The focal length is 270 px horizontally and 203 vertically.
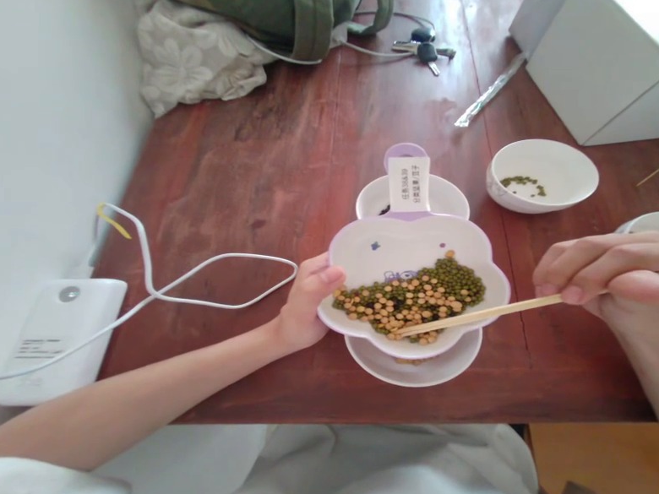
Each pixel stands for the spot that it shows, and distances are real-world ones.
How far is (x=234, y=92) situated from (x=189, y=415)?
54.1 centimetres

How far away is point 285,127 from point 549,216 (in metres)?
0.398

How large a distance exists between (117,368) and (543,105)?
71.7 centimetres

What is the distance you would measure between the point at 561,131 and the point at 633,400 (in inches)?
18.01

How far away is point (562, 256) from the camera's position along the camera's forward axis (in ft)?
0.488

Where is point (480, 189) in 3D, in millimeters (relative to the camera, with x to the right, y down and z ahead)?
(198, -101, 328)

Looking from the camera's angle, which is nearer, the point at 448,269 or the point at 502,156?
the point at 448,269

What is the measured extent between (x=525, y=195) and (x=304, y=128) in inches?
12.95

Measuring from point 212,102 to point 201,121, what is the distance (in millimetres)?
48

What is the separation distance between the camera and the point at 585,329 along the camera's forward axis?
0.781 ft

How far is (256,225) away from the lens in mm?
349

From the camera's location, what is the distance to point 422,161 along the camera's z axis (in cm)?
18.4

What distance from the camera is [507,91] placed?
0.394m

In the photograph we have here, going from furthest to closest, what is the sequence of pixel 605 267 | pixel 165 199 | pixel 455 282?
pixel 165 199, pixel 455 282, pixel 605 267

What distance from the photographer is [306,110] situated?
1.390 ft

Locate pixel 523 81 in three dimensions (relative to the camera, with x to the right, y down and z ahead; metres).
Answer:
(0.312, -0.353, 0.402)

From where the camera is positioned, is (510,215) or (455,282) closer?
(455,282)

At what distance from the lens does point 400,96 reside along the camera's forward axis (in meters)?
0.417

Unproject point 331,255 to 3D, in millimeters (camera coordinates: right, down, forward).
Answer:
(2, 9, 195)

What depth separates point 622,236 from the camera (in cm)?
14.0

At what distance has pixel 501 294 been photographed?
0.186 metres

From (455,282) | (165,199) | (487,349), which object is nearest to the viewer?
(455,282)

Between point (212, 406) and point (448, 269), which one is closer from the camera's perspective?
point (448, 269)
